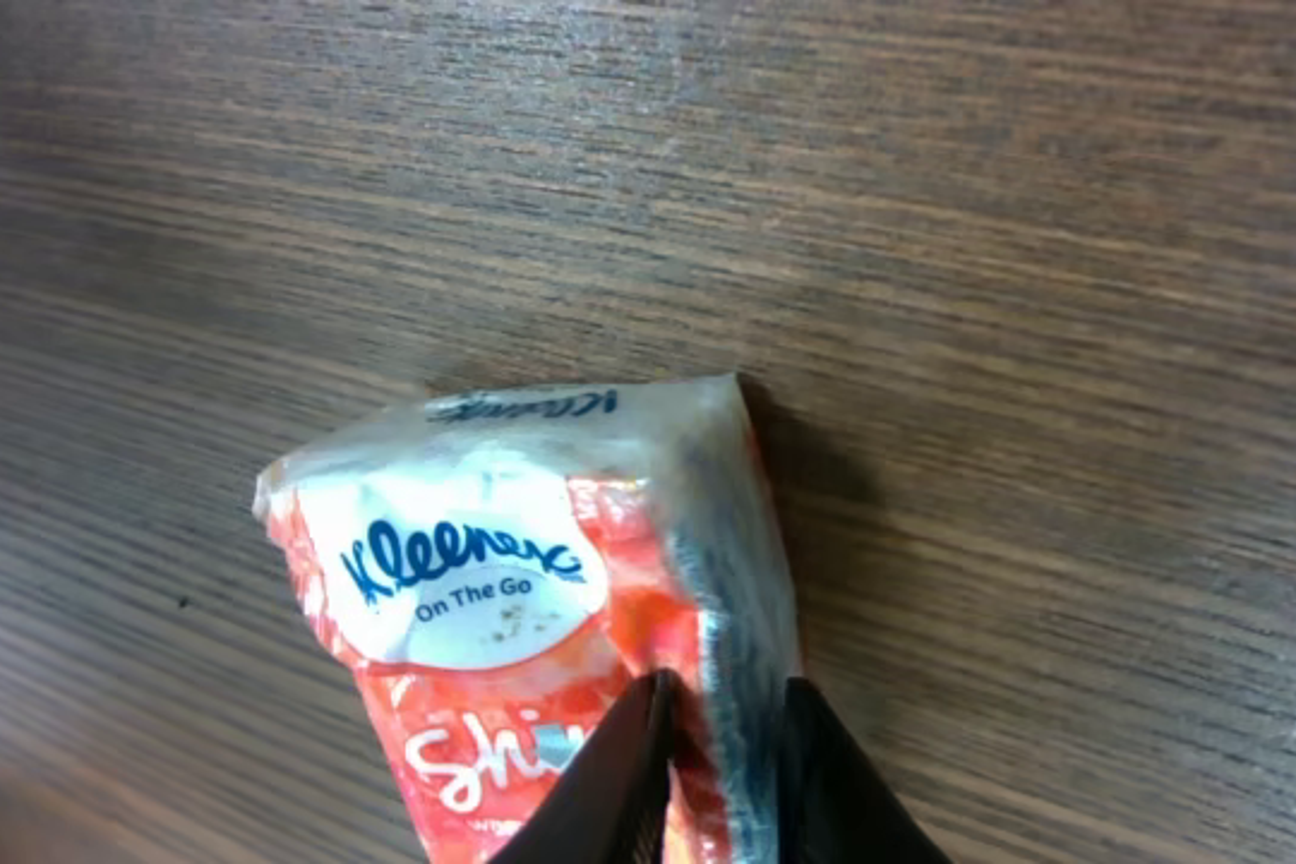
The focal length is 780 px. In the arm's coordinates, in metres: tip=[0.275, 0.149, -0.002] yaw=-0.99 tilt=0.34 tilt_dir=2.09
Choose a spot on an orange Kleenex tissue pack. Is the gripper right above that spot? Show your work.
Orange Kleenex tissue pack: at (526, 536)
Going straight down, the gripper lands at: (722, 715)
Offset right in the image ~ -0.018 m
Offset up in the image ~ 0.027 m
Image right, in the arm's axes = (cos(yaw), sin(yaw)) = (cos(-0.99), sin(-0.99)) = (0.549, -0.836)
Image up, in the arm's axes = (-sin(yaw), cos(yaw)) = (0.836, 0.549)
Move = offset right * image right + offset up * image up = -0.018 * (0.549, -0.836) + 0.027 * (0.836, 0.549) = (0.013, 0.030) m
New position = tip + move = (0.275, 0.149) + (0.013, 0.030) = (0.288, 0.179) m
Distance to move = sqrt(0.013**2 + 0.030**2) = 0.033 m
Lined up (within 0.02 m)? 0.033 >= 0.02, so no
